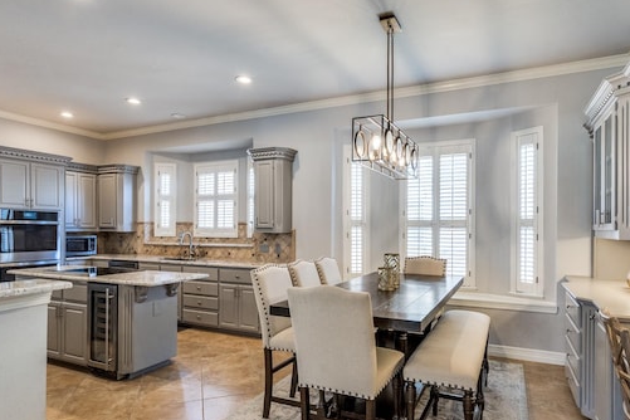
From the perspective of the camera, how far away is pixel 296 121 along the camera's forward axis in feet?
17.0

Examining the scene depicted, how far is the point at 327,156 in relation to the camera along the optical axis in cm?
494

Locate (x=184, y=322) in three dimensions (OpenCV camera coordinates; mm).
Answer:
(-1784, 1559, 5474)

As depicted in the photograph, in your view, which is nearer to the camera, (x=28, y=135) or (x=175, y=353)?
(x=175, y=353)

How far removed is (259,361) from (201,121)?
145 inches

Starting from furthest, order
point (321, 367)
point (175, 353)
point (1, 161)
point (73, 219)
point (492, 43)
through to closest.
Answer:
point (73, 219) → point (1, 161) → point (175, 353) → point (492, 43) → point (321, 367)

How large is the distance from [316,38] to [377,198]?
87.3 inches

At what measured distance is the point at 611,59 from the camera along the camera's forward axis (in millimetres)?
3358

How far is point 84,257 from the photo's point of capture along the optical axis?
626cm

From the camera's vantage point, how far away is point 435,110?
4.25 m

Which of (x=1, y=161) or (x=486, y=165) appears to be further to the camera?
(x=1, y=161)

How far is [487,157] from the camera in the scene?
428 cm

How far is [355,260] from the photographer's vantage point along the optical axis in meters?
4.97

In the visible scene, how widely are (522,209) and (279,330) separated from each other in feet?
9.43

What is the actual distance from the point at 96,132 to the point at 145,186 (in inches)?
52.0

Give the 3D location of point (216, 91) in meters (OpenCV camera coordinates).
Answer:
(-1.15, -1.42, 4.73)

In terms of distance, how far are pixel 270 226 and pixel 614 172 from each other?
3724 millimetres

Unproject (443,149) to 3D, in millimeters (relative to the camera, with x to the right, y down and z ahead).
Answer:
(1563, -737, 4529)

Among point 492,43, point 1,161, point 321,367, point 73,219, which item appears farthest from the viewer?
point 73,219

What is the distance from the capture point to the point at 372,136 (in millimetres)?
2745

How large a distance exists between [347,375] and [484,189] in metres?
3.06

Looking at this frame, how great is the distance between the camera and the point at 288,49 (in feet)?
11.6

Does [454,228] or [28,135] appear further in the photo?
[28,135]
